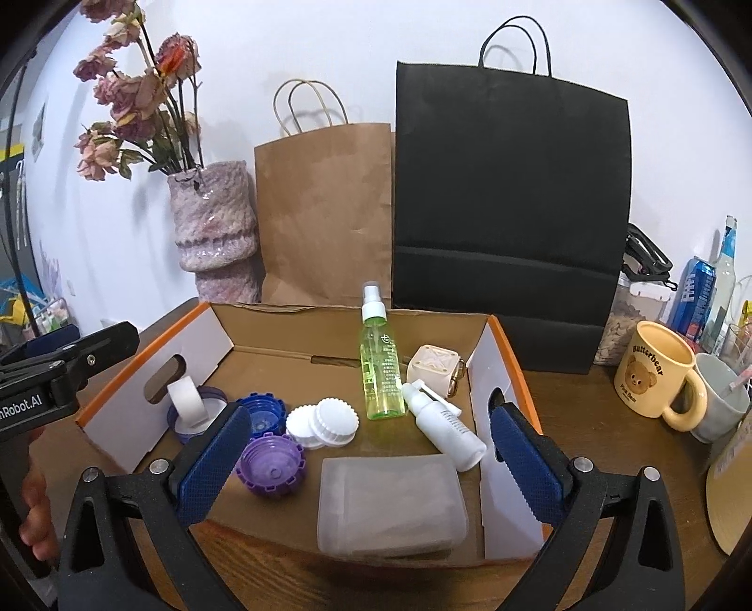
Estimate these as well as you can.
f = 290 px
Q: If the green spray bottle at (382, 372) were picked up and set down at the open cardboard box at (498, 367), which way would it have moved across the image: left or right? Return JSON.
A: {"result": "right"}
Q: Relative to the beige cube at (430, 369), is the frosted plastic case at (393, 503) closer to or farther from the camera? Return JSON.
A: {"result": "closer"}
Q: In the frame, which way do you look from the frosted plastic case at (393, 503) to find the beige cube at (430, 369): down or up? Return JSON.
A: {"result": "up"}
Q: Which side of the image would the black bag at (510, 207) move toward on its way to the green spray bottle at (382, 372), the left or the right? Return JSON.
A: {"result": "left"}
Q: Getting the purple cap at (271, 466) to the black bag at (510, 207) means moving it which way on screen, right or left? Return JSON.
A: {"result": "right"}
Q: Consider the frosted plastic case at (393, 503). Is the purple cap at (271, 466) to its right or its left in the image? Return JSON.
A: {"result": "left"}
